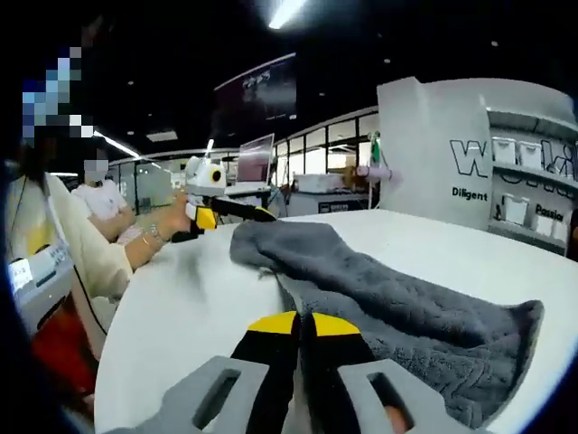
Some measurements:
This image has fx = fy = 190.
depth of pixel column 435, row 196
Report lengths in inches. 81.5 in, roughly.
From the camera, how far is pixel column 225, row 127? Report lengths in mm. That's 896 mm.
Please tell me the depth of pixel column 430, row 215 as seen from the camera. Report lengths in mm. That's 2168 mm.
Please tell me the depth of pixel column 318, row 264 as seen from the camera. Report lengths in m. I'd say 0.297 m.
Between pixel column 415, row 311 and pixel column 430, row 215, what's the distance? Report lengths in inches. I'd say 102.8 in.
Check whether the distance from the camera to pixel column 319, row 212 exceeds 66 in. Yes
